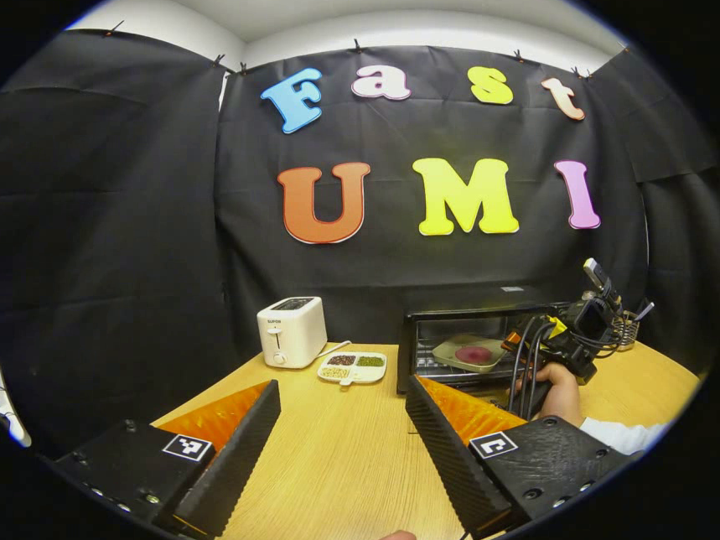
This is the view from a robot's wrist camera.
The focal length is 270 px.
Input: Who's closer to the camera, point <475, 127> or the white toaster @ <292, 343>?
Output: the white toaster @ <292, 343>
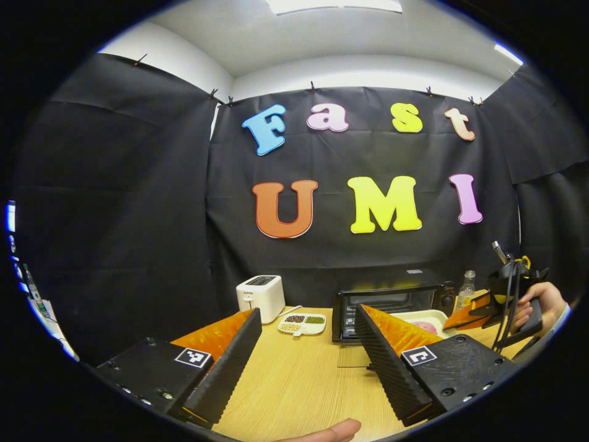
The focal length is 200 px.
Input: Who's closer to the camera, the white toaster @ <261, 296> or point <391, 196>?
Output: the white toaster @ <261, 296>
